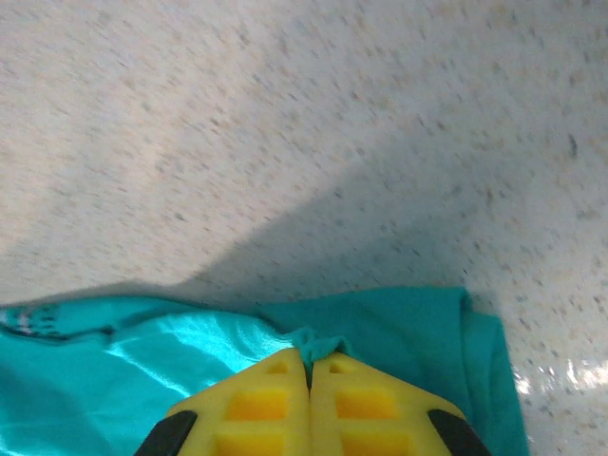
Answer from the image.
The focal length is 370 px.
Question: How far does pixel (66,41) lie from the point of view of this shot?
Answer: 23.7 cm.

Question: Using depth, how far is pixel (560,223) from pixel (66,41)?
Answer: 29.5 cm.

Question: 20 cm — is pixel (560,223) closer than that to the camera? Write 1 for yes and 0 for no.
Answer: 1

